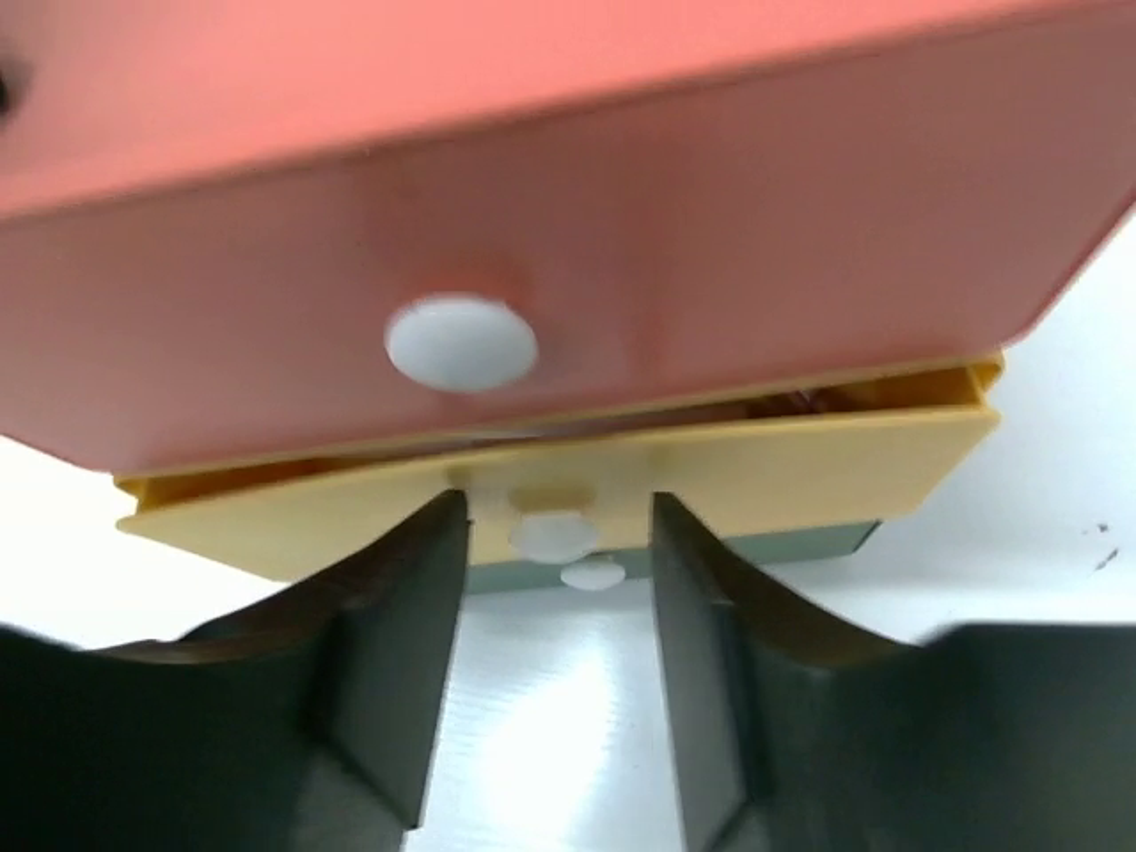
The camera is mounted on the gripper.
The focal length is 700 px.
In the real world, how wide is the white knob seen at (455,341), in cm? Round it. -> ~2 cm
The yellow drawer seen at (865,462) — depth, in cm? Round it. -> ~15 cm
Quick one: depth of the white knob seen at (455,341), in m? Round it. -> ~0.10 m
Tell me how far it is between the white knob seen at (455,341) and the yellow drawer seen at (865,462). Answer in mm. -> ~96 mm
